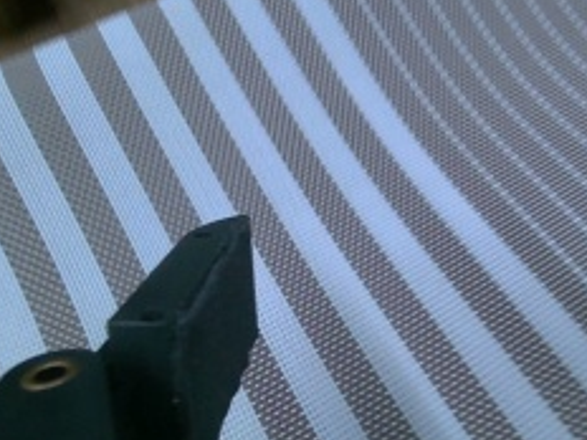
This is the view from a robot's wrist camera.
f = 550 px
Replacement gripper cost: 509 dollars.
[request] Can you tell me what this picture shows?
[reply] It shows a close-up of a woven surface with pale and brownish-grey stripes, with a dark gripper part poking in at the lower left.
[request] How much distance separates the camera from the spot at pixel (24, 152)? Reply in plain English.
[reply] The distance between the lens and the spot at pixel (24, 152) is 0.190 meters.
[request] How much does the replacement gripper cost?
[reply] 509 dollars
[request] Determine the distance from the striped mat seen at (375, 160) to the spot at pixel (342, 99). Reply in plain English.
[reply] Taking depth into account, the striped mat seen at (375, 160) and the spot at pixel (342, 99) are 0.027 meters apart.
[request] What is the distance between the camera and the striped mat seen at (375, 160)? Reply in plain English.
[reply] The depth at the striped mat seen at (375, 160) is 0.191 meters.
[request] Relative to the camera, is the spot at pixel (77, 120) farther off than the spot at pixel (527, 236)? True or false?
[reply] true
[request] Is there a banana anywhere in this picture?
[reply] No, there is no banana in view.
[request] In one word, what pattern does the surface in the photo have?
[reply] Striped
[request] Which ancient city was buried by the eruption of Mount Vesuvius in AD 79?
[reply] Pompeii was buried by that eruption.
